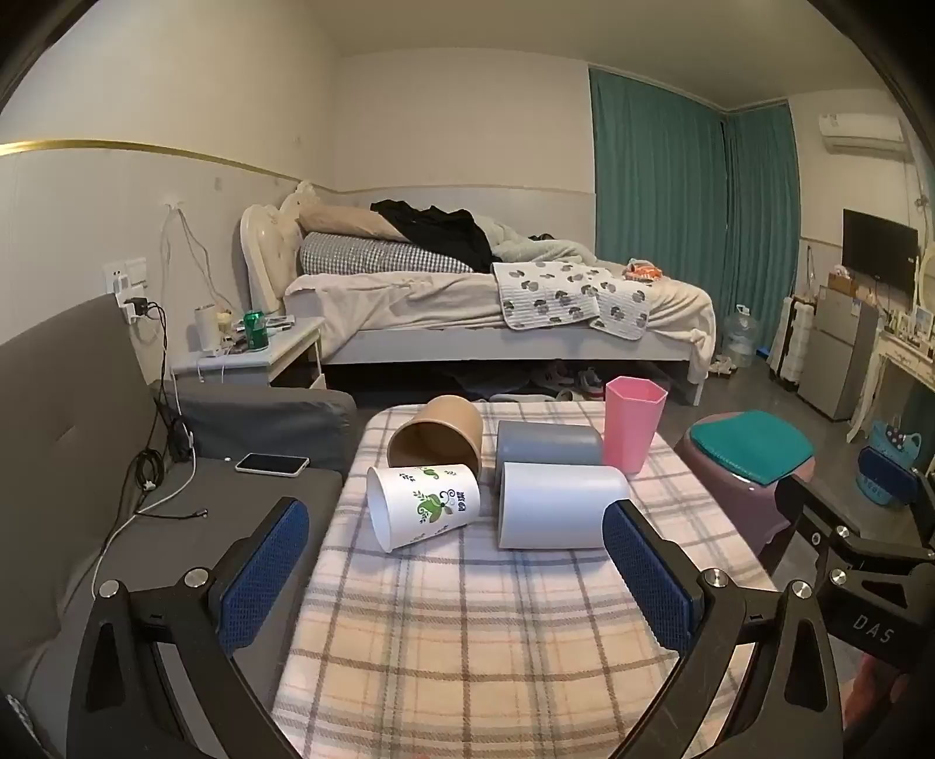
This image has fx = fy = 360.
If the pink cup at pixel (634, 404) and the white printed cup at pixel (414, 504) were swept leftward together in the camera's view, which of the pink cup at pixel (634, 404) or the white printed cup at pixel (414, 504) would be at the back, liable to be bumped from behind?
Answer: the pink cup
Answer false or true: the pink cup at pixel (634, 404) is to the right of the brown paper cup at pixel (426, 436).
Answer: true
